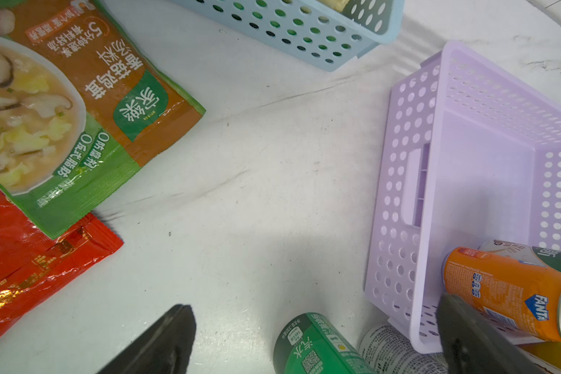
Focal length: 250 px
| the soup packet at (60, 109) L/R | left |
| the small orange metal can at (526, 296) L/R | right |
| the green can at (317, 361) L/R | right |
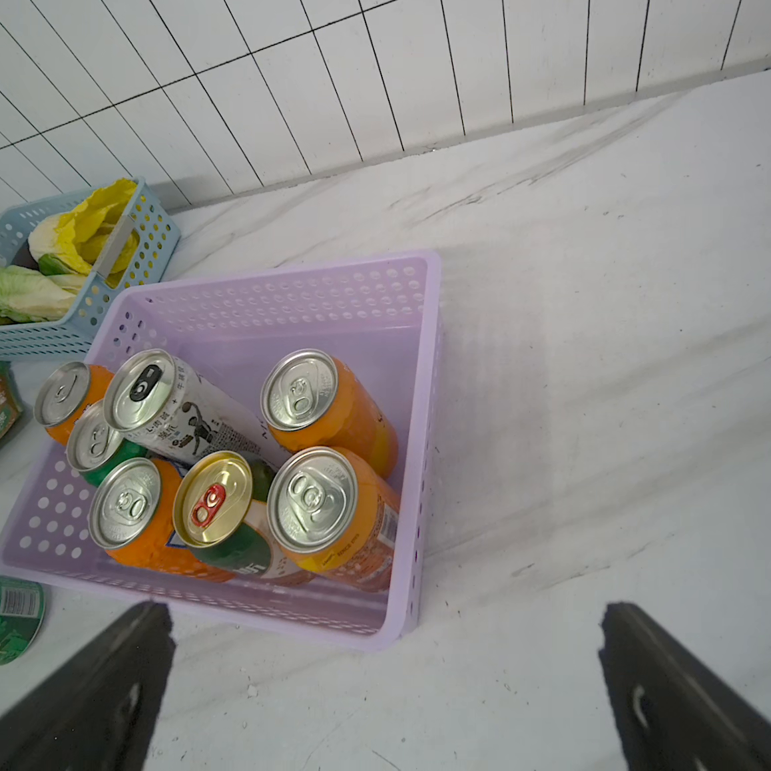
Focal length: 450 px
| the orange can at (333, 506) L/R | left |
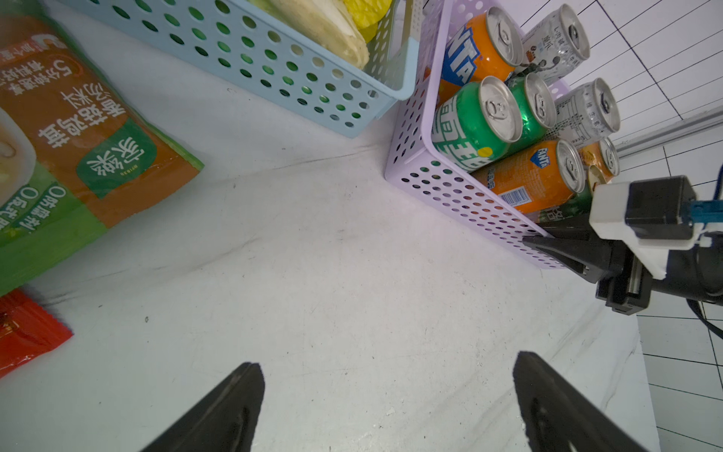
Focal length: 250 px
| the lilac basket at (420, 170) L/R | right |
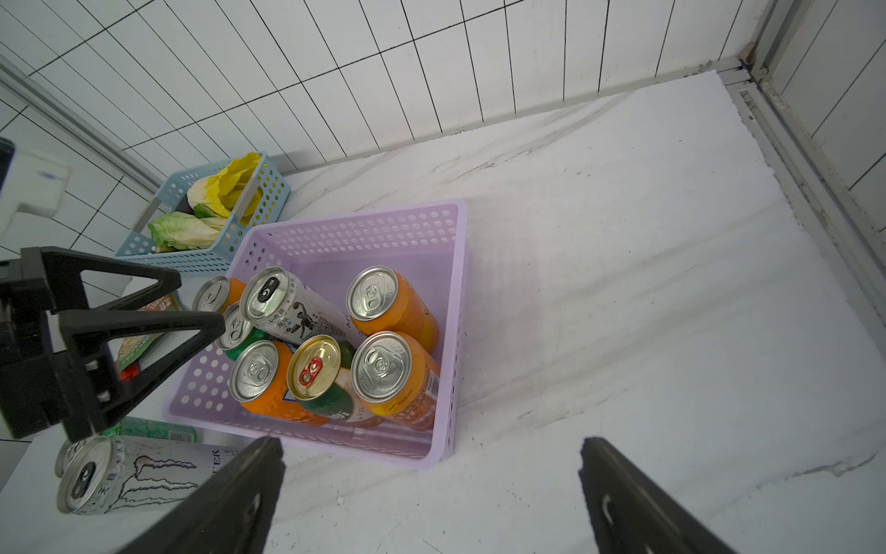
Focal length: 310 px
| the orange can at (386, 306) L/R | left |
